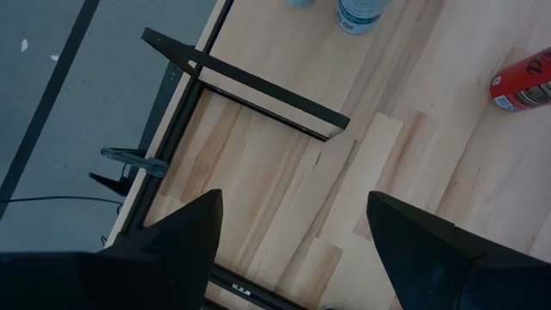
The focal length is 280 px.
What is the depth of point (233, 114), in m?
0.42
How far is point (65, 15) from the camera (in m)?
1.35
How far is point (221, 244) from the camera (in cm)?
42.1
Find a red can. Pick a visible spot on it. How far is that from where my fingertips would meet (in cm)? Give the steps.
Where the fingertips would meet: pixel (303, 206), depth ≈ 11.0 cm
Red can: pixel (521, 83), depth ≈ 33.7 cm
Ahead = object depth − fingertip depth = 33.7 − 11.0 = 22.7 cm
Right of the fingertips ≈ 28.8 cm
Down from the fingertips ≈ -11.0 cm
Straight-line distance = √(ahead² + right² + down²) = √(22.7² + 28.8² + (-11.0)²) = 38.3 cm
